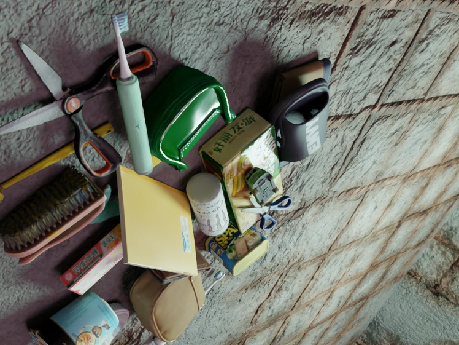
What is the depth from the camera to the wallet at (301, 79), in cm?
96.2
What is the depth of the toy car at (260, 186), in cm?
94.4
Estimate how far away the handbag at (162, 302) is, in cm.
106.7
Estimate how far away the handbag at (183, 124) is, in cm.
77.3
